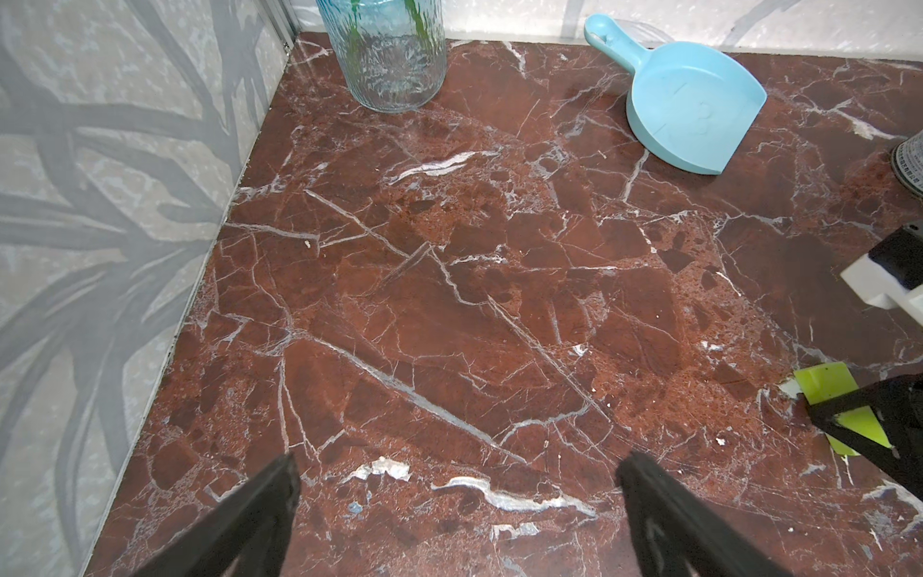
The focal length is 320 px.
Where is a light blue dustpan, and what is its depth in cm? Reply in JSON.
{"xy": [697, 99], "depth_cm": 36.4}
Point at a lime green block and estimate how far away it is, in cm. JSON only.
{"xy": [825, 381], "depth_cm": 25.4}
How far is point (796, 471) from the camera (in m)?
0.246
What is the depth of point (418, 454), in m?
0.263
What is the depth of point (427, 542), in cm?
24.3
